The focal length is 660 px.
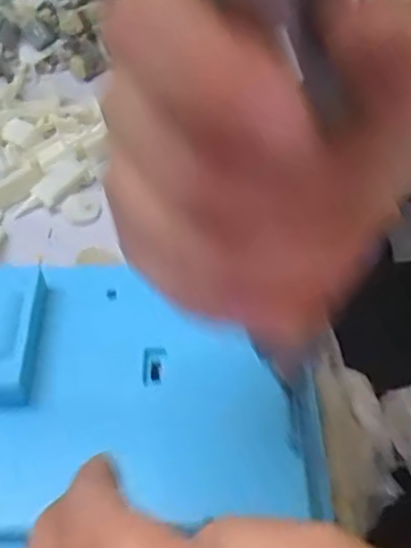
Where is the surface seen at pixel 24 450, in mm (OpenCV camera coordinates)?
(-68, 66, 254)

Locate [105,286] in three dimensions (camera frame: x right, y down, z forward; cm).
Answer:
(-4.6, 0.6, 30.4)

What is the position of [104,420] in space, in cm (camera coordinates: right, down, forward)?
(-4.0, 5.7, 26.5)

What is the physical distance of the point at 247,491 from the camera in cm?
24.1

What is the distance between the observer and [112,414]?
267mm

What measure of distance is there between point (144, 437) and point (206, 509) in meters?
0.037

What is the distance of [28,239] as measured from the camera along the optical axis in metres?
0.414

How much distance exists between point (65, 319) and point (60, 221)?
0.140 m

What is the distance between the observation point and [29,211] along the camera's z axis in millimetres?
423

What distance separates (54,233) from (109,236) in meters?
0.035

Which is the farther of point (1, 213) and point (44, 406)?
point (1, 213)

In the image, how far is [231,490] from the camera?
0.796 feet

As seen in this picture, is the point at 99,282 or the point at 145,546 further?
the point at 99,282

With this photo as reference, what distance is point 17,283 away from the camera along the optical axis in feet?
0.951

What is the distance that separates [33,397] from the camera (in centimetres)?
26.8

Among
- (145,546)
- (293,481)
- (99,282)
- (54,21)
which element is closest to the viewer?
(145,546)

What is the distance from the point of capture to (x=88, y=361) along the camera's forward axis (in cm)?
28.2

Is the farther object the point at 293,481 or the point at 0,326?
the point at 0,326

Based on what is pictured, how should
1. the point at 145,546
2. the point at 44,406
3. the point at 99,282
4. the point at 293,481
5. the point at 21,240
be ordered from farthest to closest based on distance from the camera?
the point at 21,240, the point at 99,282, the point at 44,406, the point at 293,481, the point at 145,546

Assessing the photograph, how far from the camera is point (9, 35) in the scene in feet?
1.730

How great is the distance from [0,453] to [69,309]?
0.229 feet

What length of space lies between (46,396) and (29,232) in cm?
17.3

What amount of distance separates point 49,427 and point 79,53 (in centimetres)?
36.2
